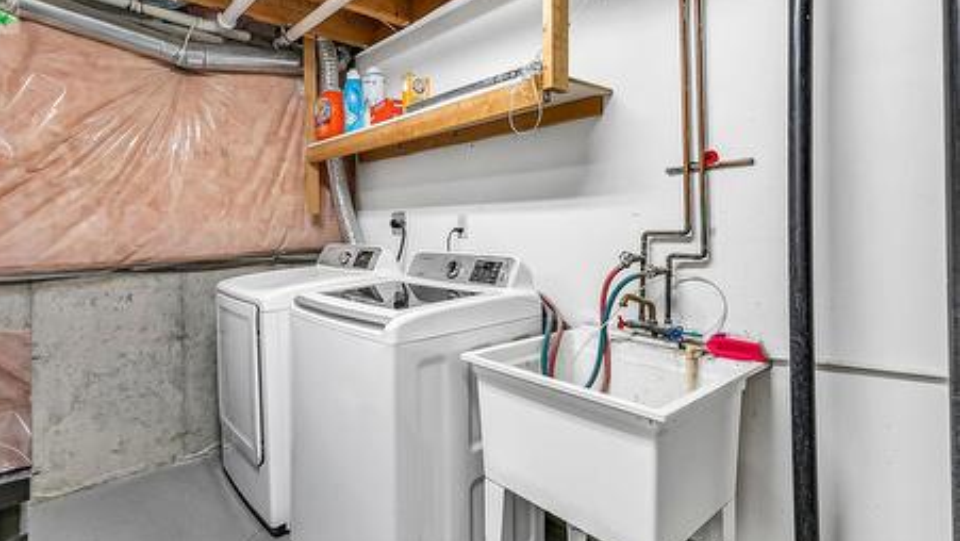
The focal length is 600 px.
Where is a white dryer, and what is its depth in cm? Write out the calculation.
Position in the image: (271, 371)
Edge pixels: (241, 495), (328, 246)
Span in the image = √((328 − 241)² + (495 − 246)²) = 264 px
Real span ≈ 110.5 cm
Depth = focal length × real span ÷ span in the image = 600 × 110.5 ÷ 264 = 251.1 cm
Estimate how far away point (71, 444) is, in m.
2.734
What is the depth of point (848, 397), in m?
1.703
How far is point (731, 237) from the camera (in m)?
1.891
